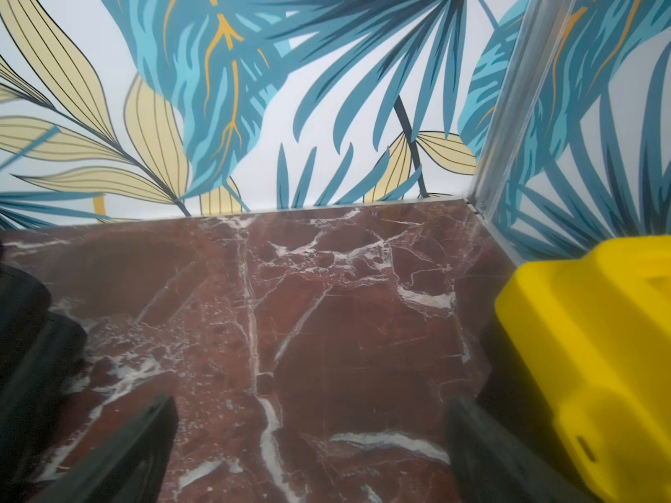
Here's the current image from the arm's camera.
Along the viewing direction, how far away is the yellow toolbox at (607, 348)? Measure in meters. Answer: approximately 0.12m
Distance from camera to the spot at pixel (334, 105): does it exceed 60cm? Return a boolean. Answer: false
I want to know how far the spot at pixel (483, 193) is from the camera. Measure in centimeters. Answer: approximately 53cm
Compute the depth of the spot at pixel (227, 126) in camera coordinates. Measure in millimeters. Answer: approximately 424mm
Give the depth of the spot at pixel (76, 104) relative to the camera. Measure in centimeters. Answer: approximately 37cm
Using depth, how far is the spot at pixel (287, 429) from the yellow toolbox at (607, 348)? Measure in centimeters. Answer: approximately 22cm
